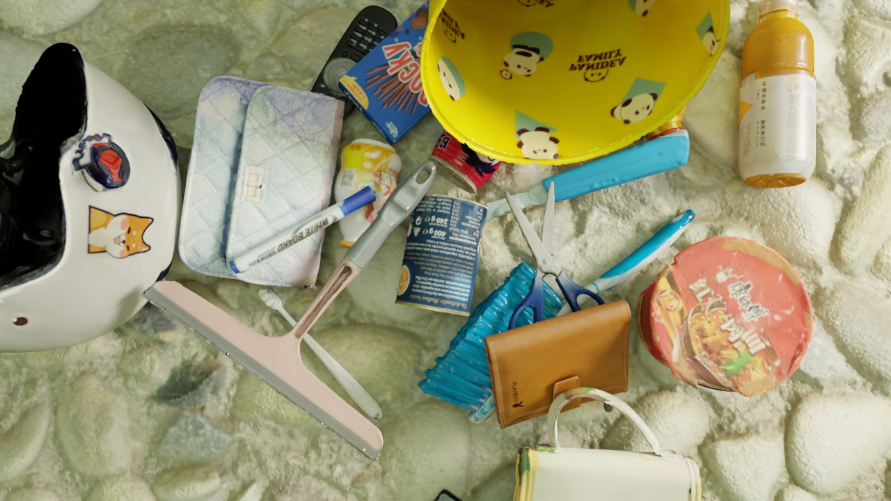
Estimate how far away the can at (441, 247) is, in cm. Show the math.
Edge pixels: (452, 197), (432, 310)
True size parallel to the image plane ≈ 11.3 cm
Size in pixels = sqrt((452 - 432)^2 + (310 - 197)^2) = 115 px
Focal length ≈ 640 px
Distance from the camera = focal length * true size / size in pixels = 640 * 11.3 / 115 = 62.9 cm
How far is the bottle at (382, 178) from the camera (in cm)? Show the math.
Edge pixels: (374, 139), (350, 248)
True size parallel to the image plane ≈ 11.2 cm
Size in pixels = sqrt((374 - 350)^2 + (248 - 139)^2) = 112 px
Distance from the camera = focal length * true size / size in pixels = 640 * 11.2 / 112 = 64.0 cm
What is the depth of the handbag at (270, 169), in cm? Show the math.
Edge pixels: (274, 85), (243, 281)
True size parallel to the image plane ≈ 19.2 cm
Size in pixels = sqrt((274 - 243)^2 + (281 - 85)^2) = 198 px
Distance from the camera = focal length * true size / size in pixels = 640 * 19.2 / 198 = 62.1 cm
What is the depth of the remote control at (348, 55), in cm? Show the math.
Edge pixels: (383, 7), (333, 97)
True size parallel to the image plane ≈ 10.9 cm
Size in pixels = sqrt((383 - 333)^2 + (97 - 7)^2) = 103 px
Distance from the camera = focal length * true size / size in pixels = 640 * 10.9 / 103 = 67.7 cm
